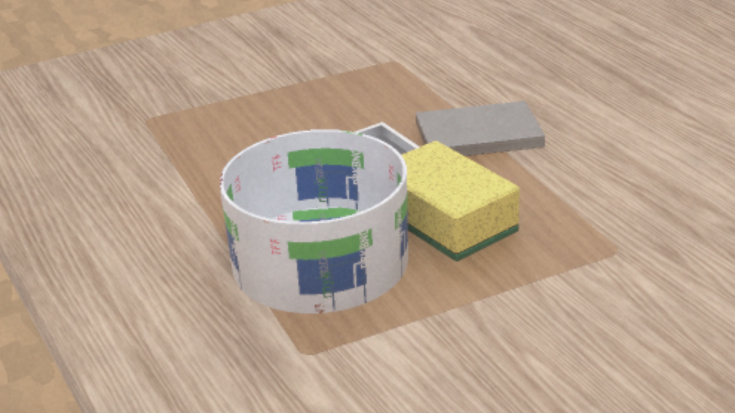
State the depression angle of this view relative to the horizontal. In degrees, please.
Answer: 32
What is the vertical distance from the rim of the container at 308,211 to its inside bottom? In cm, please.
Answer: 6.3
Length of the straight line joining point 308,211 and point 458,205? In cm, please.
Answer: 12.2
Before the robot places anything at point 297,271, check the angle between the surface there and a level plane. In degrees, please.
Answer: 89
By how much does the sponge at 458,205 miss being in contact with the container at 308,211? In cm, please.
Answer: 0.7
